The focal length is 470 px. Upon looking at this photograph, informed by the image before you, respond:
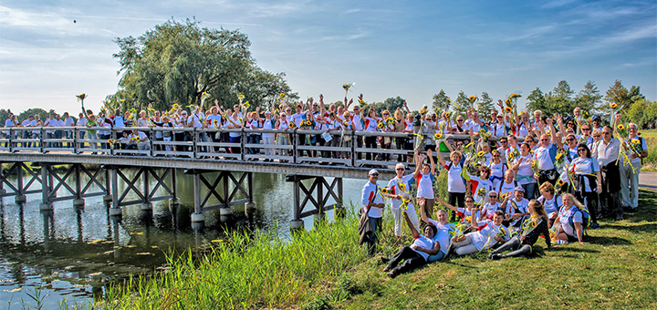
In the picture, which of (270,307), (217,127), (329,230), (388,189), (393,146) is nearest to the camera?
(270,307)

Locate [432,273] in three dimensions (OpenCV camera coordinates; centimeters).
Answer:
(152, 174, 686)

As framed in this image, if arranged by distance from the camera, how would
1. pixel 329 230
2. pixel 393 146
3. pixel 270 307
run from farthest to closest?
pixel 393 146, pixel 329 230, pixel 270 307

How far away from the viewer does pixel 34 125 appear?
22.1 m

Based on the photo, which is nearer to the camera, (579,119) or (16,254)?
(579,119)

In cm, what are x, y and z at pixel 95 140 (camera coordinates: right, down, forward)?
(-901, -55, 1805)

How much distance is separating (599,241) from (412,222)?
9.07 feet

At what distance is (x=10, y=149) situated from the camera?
20.8 m

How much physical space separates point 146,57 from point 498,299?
34.5 metres

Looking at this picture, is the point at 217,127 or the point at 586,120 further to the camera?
the point at 217,127

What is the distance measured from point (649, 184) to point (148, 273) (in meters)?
12.9

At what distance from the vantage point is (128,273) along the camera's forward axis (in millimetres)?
11023

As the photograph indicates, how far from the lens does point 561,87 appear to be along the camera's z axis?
70.9 m

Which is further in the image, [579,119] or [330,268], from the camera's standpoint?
[579,119]

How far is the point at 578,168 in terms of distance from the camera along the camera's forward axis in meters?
7.89

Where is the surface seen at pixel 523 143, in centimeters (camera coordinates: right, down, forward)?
(360, -21, 862)

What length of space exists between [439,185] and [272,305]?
5974 millimetres

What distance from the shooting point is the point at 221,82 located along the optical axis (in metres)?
36.1

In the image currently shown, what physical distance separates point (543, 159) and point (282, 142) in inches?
311

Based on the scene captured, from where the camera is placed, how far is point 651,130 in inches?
1918

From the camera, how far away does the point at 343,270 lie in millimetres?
8062

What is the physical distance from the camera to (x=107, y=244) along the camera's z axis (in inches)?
544

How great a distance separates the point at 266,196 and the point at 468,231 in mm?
15346
